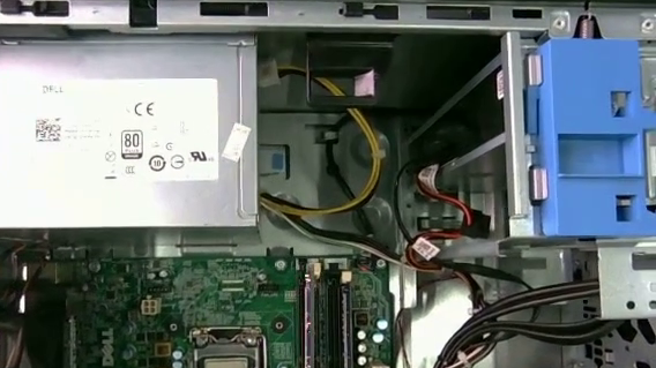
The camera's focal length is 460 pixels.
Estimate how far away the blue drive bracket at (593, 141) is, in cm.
18.8
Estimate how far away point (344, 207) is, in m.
0.292
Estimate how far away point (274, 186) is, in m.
0.343
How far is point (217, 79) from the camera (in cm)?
18.9
